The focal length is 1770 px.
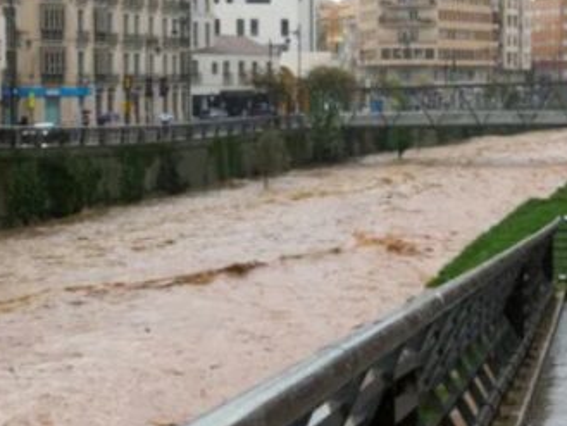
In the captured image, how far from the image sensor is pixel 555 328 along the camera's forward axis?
1772 cm

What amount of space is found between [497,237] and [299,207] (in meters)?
24.2

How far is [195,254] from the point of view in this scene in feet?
160

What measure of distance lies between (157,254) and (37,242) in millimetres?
6722

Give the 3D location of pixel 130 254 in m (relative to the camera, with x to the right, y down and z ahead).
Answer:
(-4.26, 1.16, 49.52)

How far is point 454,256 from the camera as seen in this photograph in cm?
4465

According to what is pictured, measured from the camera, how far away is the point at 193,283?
1588 inches

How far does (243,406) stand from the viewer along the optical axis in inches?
149

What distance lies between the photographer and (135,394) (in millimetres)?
24539

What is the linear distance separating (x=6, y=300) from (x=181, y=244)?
48.6 ft

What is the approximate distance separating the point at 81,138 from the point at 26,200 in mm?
9570

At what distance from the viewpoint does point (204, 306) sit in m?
35.9

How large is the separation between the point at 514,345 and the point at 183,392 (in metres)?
11.5

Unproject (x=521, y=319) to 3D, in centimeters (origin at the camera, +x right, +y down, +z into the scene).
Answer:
(197, 89, 1461)

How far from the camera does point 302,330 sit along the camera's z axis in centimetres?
3163

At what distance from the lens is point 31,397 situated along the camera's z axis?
2429cm

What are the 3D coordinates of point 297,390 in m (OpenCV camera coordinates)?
(0.03, 0.42, 4.20)
